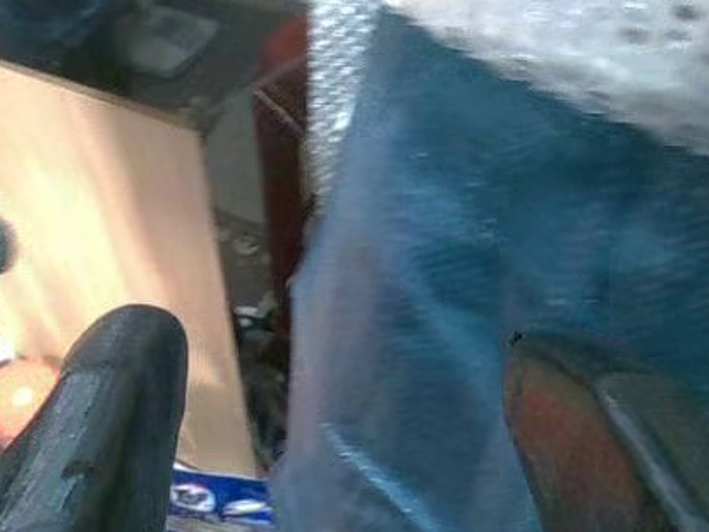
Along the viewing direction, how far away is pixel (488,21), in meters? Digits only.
0.158
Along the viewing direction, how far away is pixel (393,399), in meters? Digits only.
0.300
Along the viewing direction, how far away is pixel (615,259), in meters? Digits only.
0.178
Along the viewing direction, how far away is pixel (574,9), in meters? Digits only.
0.143
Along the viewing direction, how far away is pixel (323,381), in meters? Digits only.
0.355
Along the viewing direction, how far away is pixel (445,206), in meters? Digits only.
0.220
